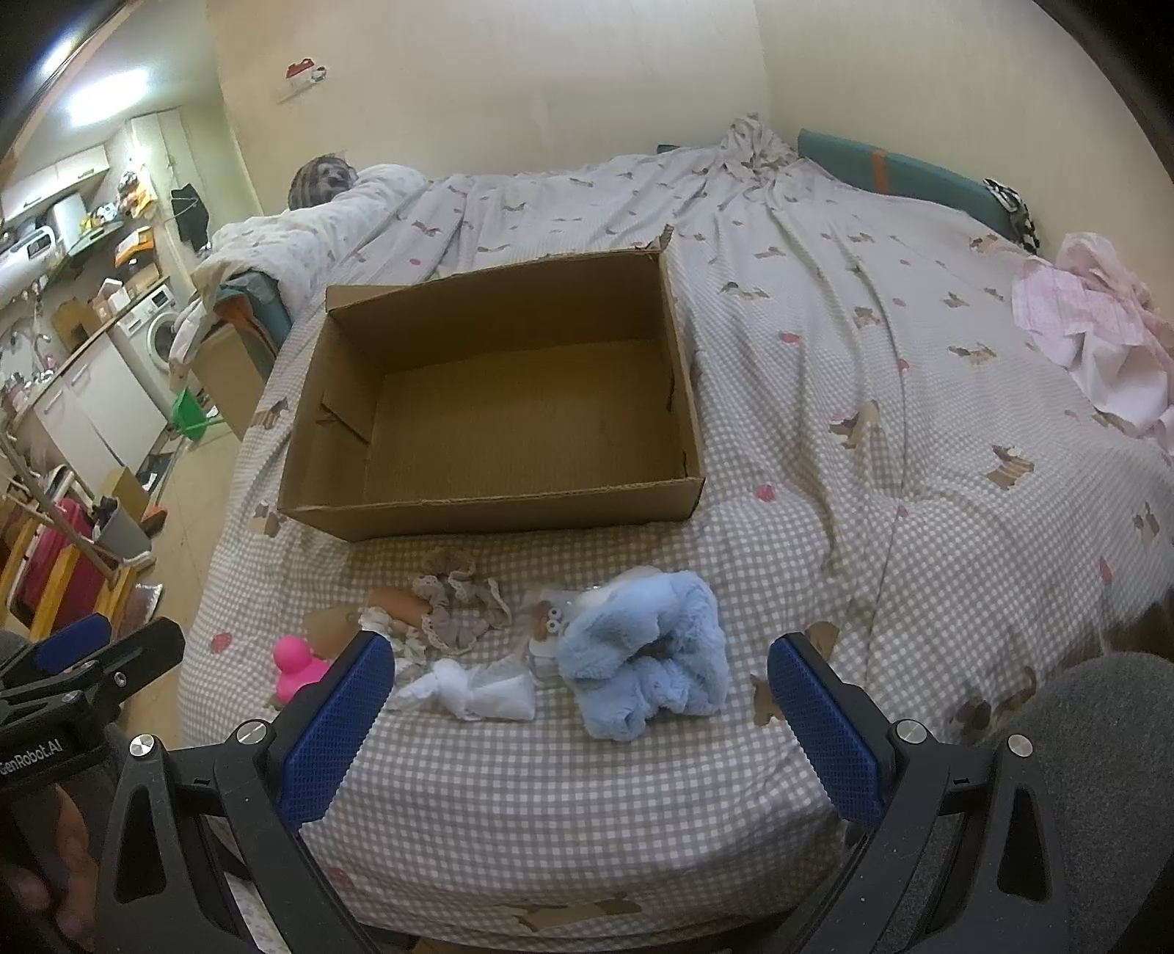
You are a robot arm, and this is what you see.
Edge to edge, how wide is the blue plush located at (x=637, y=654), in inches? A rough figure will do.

Maybe 3 in.

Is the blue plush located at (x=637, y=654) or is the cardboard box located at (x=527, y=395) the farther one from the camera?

The more distant is the cardboard box.

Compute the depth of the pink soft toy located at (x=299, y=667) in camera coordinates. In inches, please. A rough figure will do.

Close to 10 in.

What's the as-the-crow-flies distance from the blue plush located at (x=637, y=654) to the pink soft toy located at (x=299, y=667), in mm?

It comes to 223 mm.

